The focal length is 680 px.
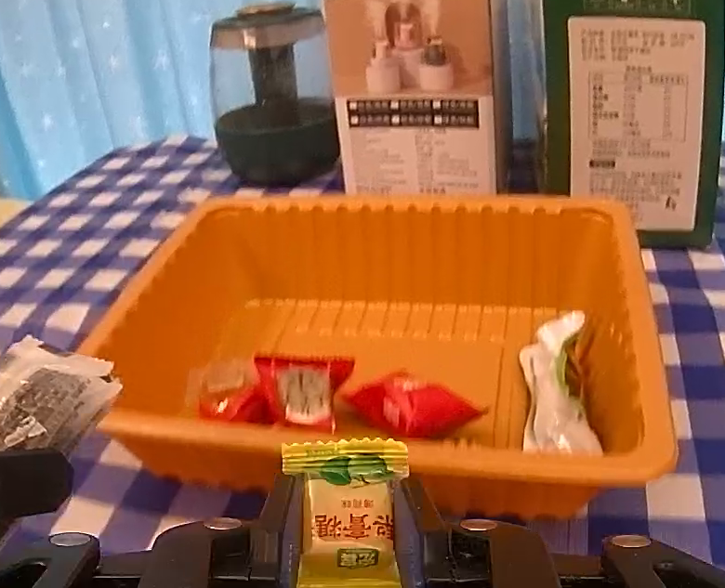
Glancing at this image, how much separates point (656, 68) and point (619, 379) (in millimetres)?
236

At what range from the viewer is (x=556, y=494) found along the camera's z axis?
0.273m

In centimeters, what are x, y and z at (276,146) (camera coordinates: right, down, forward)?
(-7.8, -13.6, 63.1)

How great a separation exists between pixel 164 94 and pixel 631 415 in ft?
3.269

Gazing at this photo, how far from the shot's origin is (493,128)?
54.2 cm

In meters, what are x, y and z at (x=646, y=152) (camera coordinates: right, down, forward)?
(0.196, -0.099, 0.448)

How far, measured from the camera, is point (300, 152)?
2.098ft

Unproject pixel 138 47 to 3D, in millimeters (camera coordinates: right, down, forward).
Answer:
(-357, -399, 1034)

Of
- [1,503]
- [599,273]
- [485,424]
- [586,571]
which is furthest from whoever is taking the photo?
[599,273]

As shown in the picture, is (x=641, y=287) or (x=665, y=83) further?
(x=665, y=83)

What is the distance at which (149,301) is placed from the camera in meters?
0.376

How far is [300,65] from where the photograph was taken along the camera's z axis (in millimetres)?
642

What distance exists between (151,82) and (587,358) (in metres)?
0.927

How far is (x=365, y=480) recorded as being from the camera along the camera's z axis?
14.2cm

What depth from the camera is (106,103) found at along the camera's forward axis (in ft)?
3.650

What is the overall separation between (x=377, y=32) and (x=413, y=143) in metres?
0.097

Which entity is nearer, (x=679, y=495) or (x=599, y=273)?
(x=679, y=495)

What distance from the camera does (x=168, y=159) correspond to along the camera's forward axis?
77.4 centimetres

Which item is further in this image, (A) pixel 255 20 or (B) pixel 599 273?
(A) pixel 255 20

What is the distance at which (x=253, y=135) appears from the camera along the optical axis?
2.049ft

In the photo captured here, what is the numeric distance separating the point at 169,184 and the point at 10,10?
0.762 metres

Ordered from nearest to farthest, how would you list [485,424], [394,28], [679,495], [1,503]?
[1,503], [679,495], [485,424], [394,28]

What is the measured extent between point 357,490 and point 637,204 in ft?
1.299
